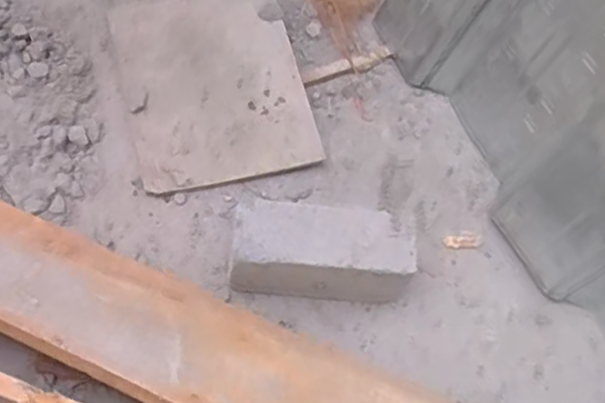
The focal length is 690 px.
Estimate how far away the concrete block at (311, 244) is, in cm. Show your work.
Edges: (231, 243), (416, 260)
Real span ~ 21.0 cm
Span in pixels = sqrt((416 - 231)**2 + (260 - 243)**2) = 186 px
Depth = focal length * real span / span in pixels = 690 * 21.0 / 186 = 77.9 cm
